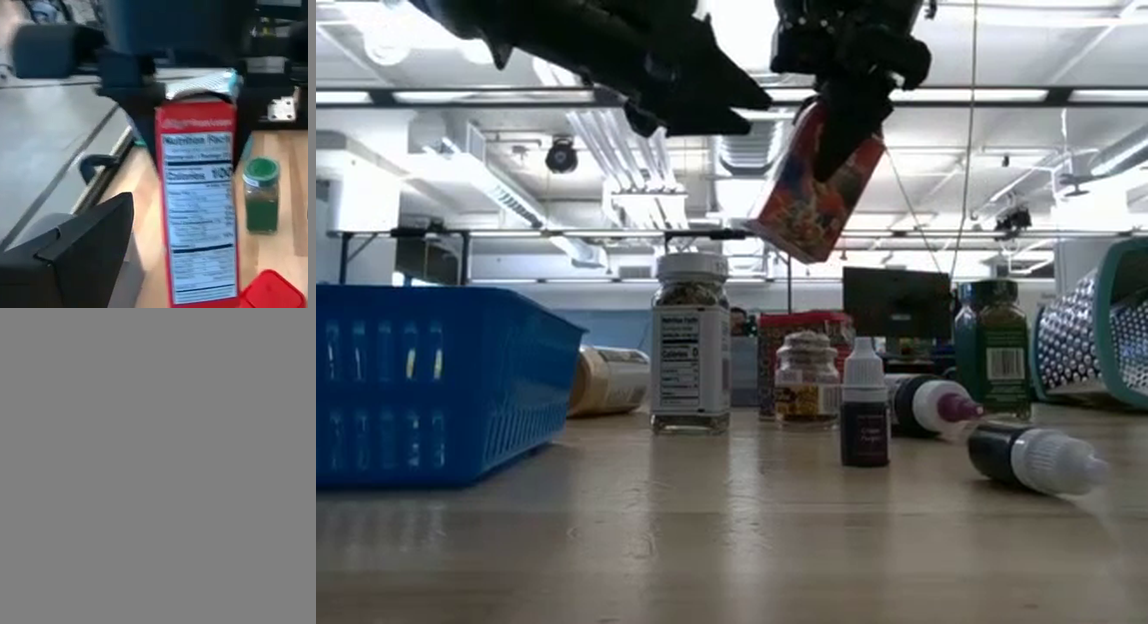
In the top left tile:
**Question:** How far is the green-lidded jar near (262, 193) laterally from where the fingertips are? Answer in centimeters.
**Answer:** Right: 6.7 cm

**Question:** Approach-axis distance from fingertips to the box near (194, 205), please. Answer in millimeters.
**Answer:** 31 mm

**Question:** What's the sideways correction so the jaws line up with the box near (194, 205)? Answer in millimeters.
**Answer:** Left: 11 mm

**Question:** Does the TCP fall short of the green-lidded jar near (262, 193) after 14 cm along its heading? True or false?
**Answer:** True

